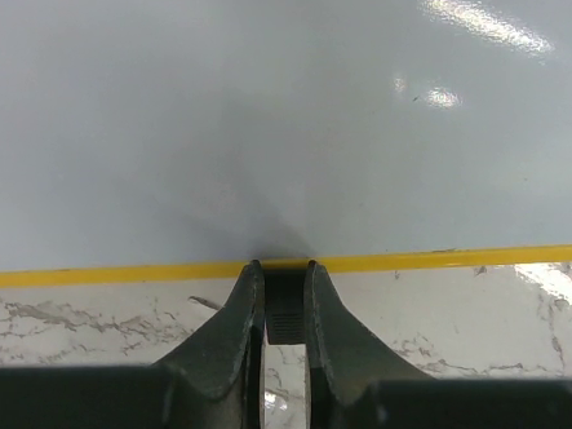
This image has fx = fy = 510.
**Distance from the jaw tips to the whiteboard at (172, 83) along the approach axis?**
approximately 23 mm

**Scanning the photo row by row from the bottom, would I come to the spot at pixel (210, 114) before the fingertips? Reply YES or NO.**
NO

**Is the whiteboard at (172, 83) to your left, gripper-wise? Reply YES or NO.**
YES

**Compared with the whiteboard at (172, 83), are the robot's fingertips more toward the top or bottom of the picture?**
bottom

